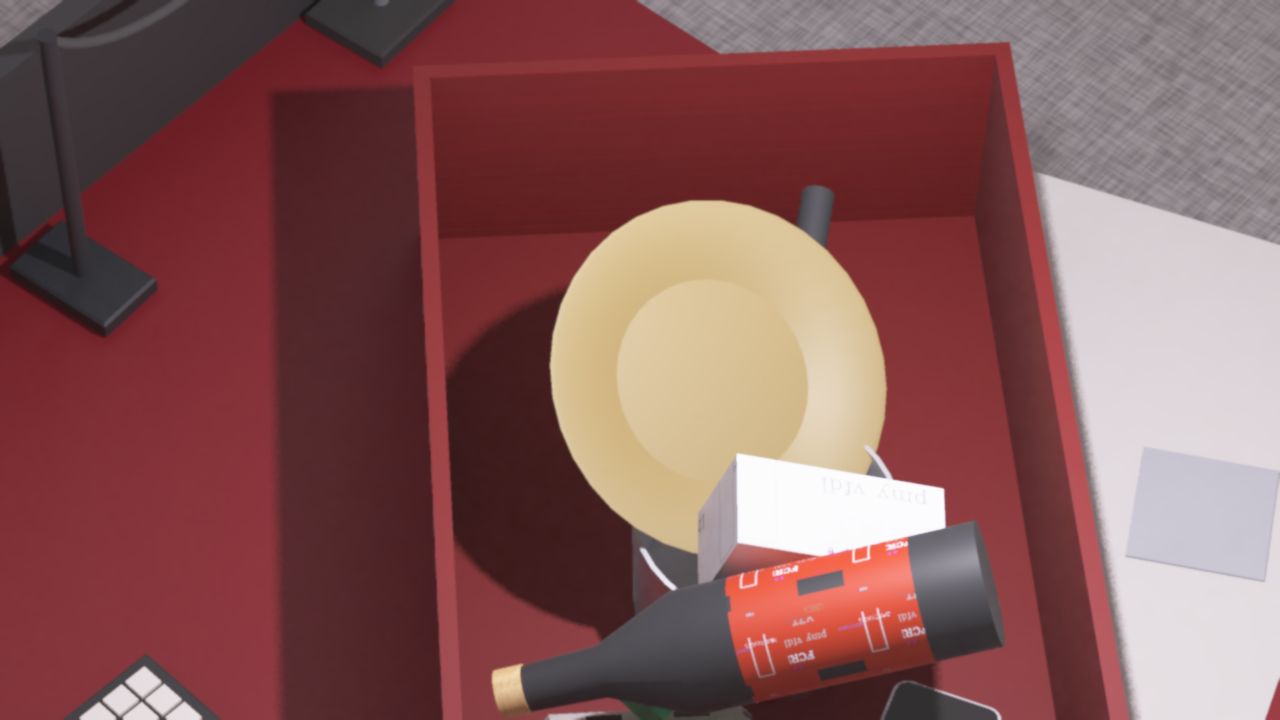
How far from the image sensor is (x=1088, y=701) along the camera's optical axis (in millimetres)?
2329

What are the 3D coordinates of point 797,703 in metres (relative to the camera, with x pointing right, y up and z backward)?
(0.100, -0.219, -2.458)

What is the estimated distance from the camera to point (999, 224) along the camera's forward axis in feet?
8.519

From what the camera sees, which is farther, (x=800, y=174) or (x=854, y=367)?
(x=800, y=174)

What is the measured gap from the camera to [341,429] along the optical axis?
2.591 metres

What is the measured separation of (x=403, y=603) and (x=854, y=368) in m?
0.330

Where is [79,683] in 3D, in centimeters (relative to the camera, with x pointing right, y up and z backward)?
(-35.8, -20.6, -246.2)

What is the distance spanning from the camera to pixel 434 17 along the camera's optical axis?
281.8cm

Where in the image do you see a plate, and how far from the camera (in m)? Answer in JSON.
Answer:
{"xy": [711, 360], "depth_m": 2.452}

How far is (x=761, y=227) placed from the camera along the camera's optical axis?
2.468 m

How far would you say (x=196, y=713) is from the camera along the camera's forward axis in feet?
7.972

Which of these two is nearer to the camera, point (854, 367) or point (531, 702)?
point (531, 702)

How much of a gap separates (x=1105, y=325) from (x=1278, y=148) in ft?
3.871

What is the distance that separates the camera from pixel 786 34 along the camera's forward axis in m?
3.864

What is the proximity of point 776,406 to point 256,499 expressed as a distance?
35.8 centimetres

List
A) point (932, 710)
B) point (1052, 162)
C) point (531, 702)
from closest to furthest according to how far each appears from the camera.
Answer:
point (531, 702) → point (932, 710) → point (1052, 162)

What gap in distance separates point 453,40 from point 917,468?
50.2 cm

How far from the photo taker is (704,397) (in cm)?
244.6

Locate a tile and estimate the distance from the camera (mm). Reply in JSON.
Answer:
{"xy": [1202, 514], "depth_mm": 2556}
